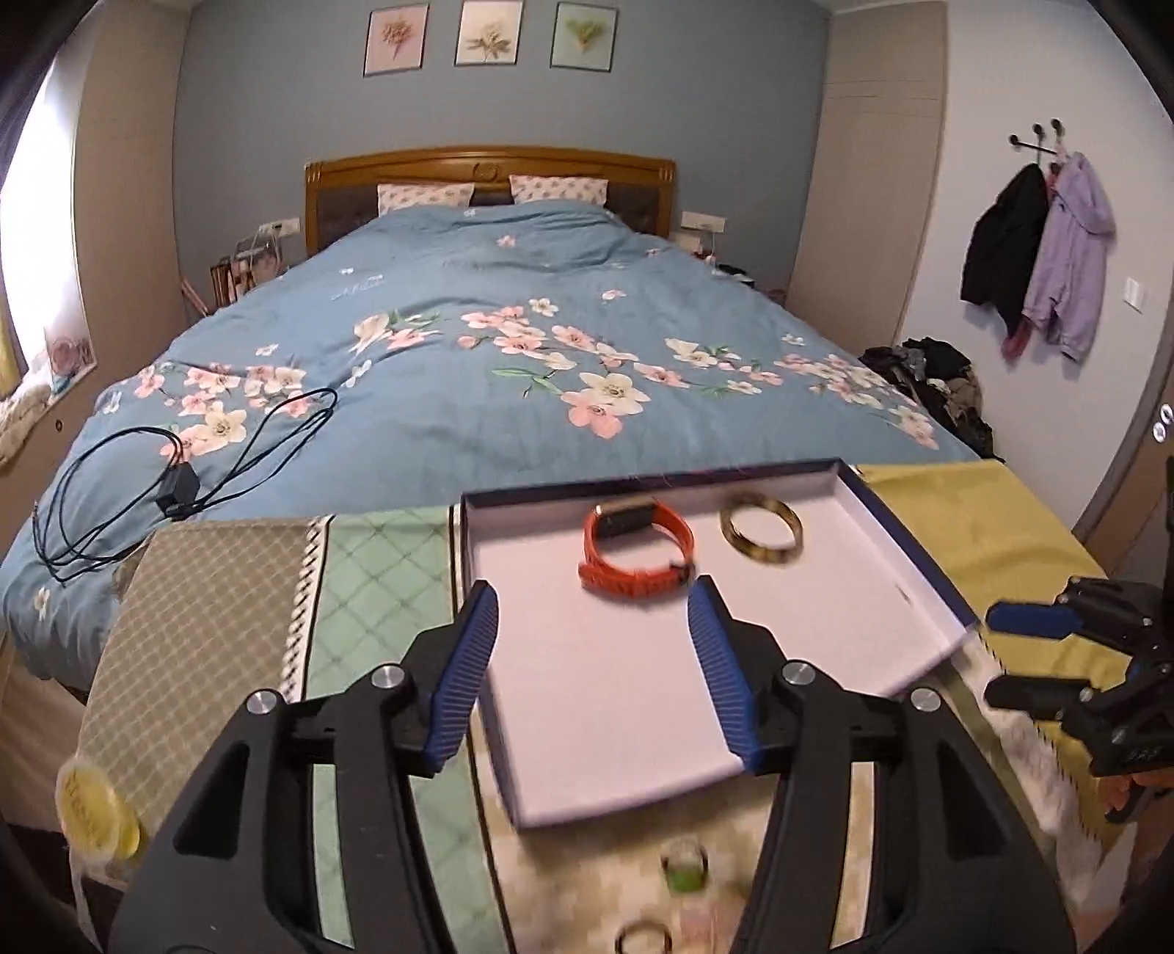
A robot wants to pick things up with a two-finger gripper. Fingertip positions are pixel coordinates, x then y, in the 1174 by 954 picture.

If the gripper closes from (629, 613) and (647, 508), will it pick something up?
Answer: No

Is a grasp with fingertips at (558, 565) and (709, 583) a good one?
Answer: Yes

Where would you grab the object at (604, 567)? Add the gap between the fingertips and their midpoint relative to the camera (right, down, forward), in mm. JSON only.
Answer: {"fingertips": [[567, 536], [707, 571]], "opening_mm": 87, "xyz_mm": [27, 49, 266]}

